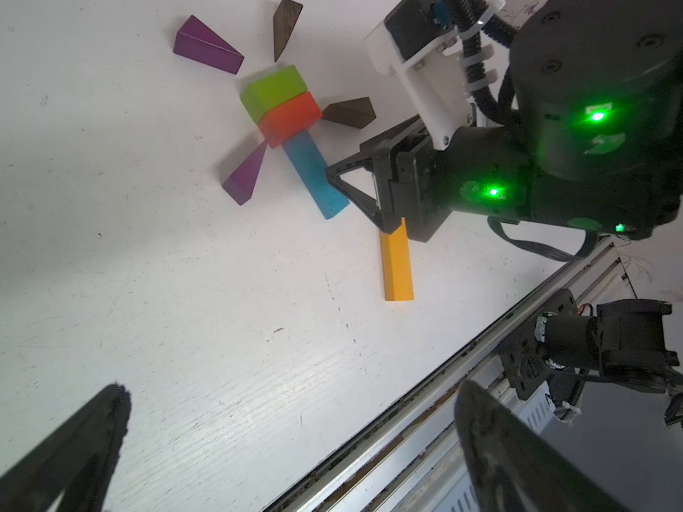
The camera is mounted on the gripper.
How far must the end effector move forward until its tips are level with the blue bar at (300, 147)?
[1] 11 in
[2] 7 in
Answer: 1
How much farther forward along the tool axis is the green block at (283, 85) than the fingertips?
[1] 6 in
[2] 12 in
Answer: 2
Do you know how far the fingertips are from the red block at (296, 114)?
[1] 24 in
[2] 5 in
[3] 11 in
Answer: 3
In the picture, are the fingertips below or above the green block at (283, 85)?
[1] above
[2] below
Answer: 2
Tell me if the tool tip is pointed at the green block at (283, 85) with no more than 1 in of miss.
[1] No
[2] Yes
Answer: 1
